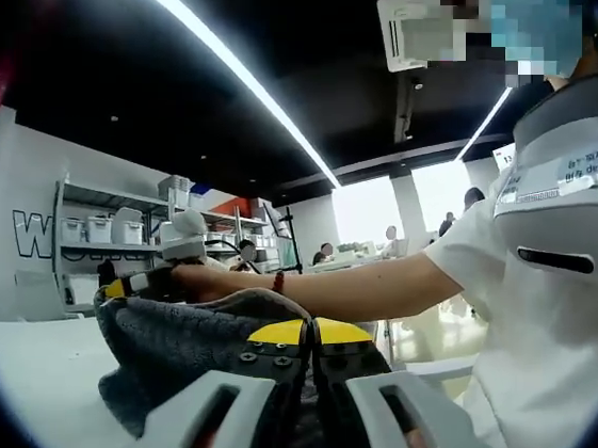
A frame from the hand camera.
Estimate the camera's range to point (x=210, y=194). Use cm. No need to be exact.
428 centimetres

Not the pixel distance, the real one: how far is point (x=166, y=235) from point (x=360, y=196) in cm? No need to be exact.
612 centimetres

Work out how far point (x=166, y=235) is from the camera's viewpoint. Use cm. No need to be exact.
29 centimetres

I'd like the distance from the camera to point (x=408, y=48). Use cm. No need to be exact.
140 centimetres

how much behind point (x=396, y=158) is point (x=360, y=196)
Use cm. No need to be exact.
126 centimetres

